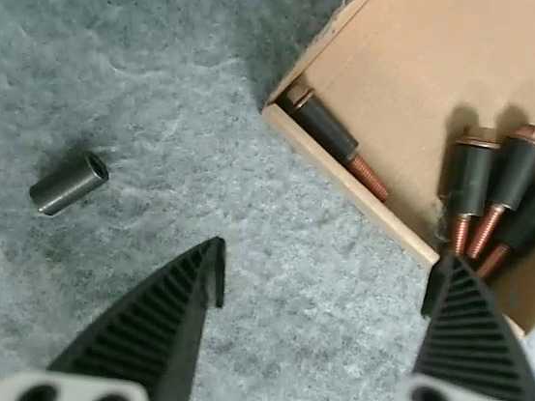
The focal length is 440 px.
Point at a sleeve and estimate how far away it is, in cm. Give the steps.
Position in the image: (69, 184)
Endpoints: (58, 167), (79, 198)
Span in the image = √((79 - 58)² + (198 - 167)²) = 37 px
Physical span ≈ 1.9 cm
Distance from the camera = focal length · physical span / span in the image = 440 · 1.9 / 37 = 22.6 cm
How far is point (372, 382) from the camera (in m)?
0.238
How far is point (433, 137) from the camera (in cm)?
22.8
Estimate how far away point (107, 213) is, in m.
0.225
